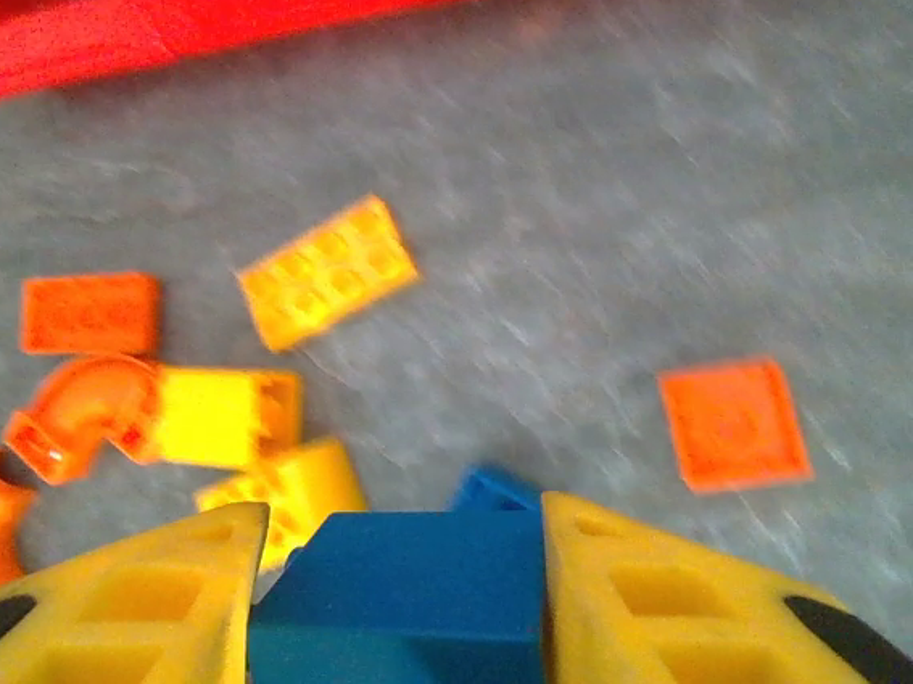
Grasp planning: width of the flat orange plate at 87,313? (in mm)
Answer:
approx. 32 millimeters
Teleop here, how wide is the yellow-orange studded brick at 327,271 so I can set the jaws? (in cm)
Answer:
approx. 3.4 centimeters
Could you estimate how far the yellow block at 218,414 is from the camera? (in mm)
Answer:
approx. 214 millimeters
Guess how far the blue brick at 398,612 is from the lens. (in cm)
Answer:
approx. 7.8 centimeters
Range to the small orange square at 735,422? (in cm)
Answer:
approx. 18.0 centimeters
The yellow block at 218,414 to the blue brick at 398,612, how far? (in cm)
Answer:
approx. 15.0 centimeters
